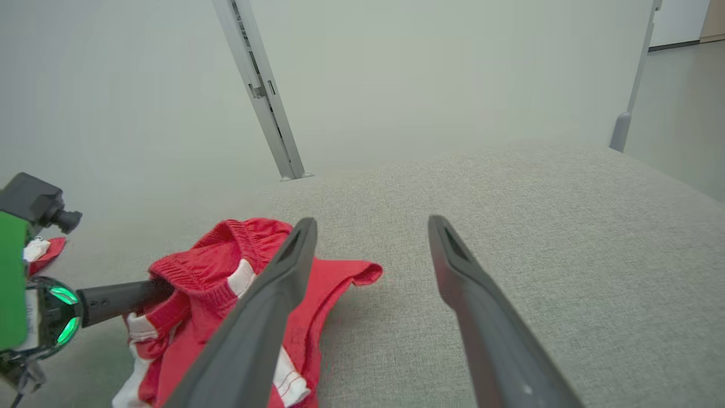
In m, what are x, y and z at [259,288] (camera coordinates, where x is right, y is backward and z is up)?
(-0.028, -0.076, -0.023)

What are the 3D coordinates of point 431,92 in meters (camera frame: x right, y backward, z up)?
(0.180, -0.732, 0.292)

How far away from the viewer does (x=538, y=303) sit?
0.679 feet

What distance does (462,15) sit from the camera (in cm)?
64.6

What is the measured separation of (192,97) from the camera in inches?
28.17

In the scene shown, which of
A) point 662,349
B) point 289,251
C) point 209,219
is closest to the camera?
point 289,251

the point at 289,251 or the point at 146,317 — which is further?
the point at 146,317

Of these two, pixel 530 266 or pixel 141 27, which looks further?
pixel 141 27

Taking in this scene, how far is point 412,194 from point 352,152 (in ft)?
1.58

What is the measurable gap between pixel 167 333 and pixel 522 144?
19.92 inches

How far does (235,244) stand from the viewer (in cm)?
24.4

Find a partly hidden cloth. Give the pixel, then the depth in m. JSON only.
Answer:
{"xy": [54, 250], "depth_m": 0.428}

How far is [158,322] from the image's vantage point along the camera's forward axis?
0.645 feet

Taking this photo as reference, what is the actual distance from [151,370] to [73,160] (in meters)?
0.95

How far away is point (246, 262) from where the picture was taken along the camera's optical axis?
0.695 feet

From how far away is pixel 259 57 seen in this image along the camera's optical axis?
674 millimetres

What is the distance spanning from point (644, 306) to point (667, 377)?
5.1cm

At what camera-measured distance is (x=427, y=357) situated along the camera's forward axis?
19.0 cm
